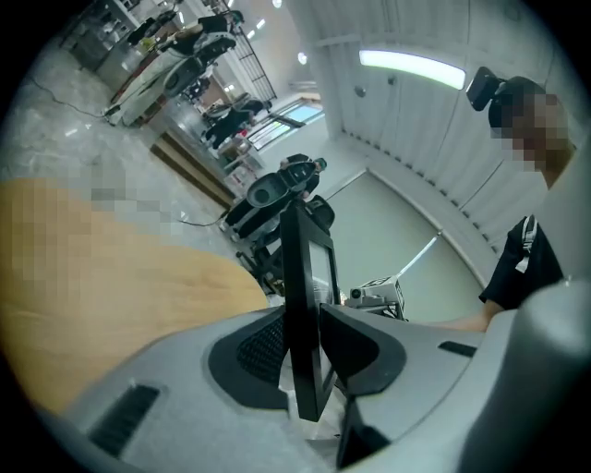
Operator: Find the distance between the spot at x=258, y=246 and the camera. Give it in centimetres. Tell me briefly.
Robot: The range from the camera to the spot at x=258, y=246 is 126.7 cm.
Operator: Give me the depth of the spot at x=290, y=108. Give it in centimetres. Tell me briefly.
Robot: In camera coordinates, the spot at x=290, y=108 has a depth of 455.3 cm.
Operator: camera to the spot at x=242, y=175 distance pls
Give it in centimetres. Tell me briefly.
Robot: The spot at x=242, y=175 sits 227.7 cm from the camera.
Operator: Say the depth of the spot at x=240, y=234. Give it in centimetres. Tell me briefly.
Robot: The depth of the spot at x=240, y=234 is 171.3 cm.
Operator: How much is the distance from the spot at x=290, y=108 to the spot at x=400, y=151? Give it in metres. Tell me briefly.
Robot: Measured point to point, the spot at x=290, y=108 and the spot at x=400, y=151 are 5.172 m apart.
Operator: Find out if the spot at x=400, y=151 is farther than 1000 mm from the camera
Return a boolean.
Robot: true
